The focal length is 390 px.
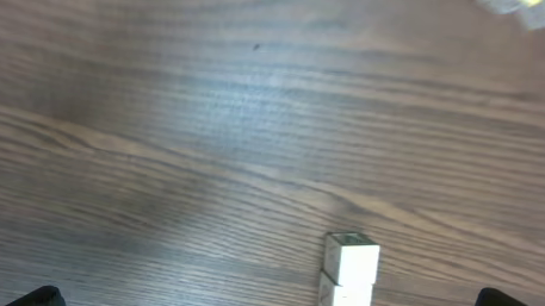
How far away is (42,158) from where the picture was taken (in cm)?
24.3

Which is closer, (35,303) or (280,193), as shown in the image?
(35,303)

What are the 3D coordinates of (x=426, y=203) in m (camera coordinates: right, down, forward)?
(0.128, 0.042, 0.323)

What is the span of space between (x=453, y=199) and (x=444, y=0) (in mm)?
160

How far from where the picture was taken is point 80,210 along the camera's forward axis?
0.25m

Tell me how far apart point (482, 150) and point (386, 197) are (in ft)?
0.31

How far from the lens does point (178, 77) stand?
26.0 centimetres

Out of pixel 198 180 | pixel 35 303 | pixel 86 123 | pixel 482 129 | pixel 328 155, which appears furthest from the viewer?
pixel 482 129

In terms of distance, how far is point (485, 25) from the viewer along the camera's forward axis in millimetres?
318

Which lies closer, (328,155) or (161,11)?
(161,11)

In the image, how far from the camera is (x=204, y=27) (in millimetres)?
261

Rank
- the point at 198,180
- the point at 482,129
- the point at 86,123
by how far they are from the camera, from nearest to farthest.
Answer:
the point at 86,123 → the point at 198,180 → the point at 482,129

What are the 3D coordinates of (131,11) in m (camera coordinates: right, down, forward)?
(-0.090, -0.090, 0.248)

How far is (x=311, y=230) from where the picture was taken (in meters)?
0.30

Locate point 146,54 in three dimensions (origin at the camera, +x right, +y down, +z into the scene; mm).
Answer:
(-82, -64, 253)

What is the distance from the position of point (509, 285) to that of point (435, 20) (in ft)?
0.82

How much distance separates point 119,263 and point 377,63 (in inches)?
9.35

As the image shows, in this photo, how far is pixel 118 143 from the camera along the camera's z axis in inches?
10.02

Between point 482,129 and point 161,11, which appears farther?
point 482,129

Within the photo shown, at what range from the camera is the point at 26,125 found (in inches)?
9.41

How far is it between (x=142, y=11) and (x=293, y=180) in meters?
0.15

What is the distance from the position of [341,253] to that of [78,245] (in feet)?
0.60

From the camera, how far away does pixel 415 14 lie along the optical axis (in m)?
0.30
